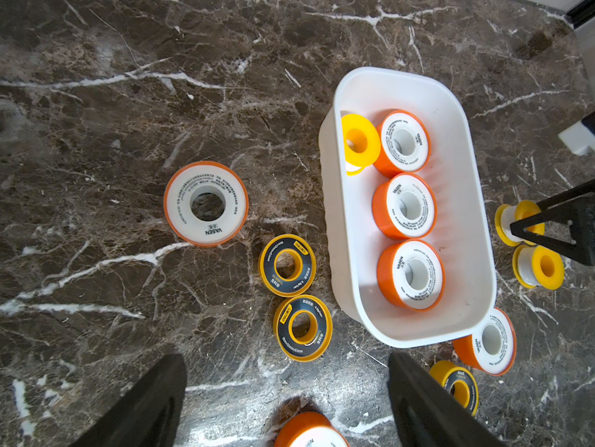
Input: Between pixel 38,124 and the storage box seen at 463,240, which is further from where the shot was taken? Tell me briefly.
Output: The more distant is the storage box seen at 463,240.
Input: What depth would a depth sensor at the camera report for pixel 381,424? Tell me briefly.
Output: About 26.7 cm.
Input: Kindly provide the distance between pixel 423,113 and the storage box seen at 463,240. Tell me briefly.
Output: About 14.5 cm.
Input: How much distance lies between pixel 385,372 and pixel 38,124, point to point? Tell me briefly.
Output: It's about 39.9 cm.
